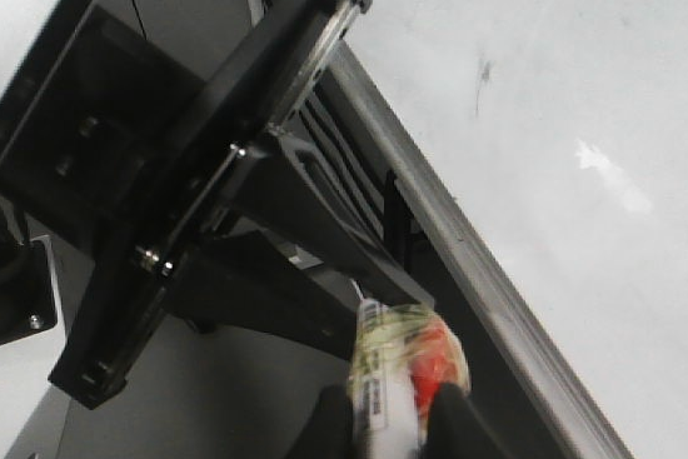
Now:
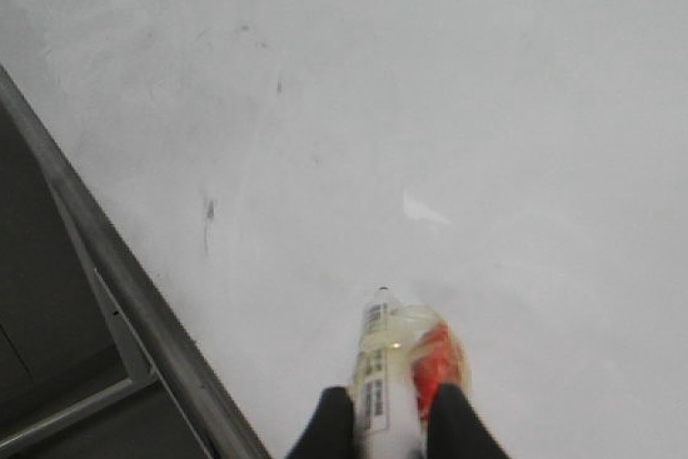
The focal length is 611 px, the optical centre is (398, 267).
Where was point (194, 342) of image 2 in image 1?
[454, 198]
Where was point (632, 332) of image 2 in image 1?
out of view
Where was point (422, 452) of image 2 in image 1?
moved
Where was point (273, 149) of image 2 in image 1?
[568, 10]
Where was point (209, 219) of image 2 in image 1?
[484, 81]
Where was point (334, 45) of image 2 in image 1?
out of view
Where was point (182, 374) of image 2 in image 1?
[441, 228]
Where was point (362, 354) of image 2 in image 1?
moved
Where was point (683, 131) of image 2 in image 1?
out of view
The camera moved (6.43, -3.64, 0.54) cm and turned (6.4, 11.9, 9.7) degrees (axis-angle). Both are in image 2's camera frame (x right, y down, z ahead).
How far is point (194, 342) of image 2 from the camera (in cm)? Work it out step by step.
Same point in image 1: (454, 198)
Lens distortion: small
Without the rotation = (454, 198) rotated by (-6.4, -11.9, -9.7) degrees = (320, 269)
Shift in x = 320 - 194 = 126 px
Pixels from centre = 320 - 398 = -78 px
Depth = (focal length * move right - pixels from centre * move ahead) / shift = (611 * 6.43 - (-78) * 0.54) / 126 = (3928.73 - (-42.12)) / 126 = 3970.85 / 126 = 31.5 cm
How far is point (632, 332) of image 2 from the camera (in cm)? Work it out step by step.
Same point in image 1: out of view, so can't triangulate
Depth by eye: about 20.1 cm
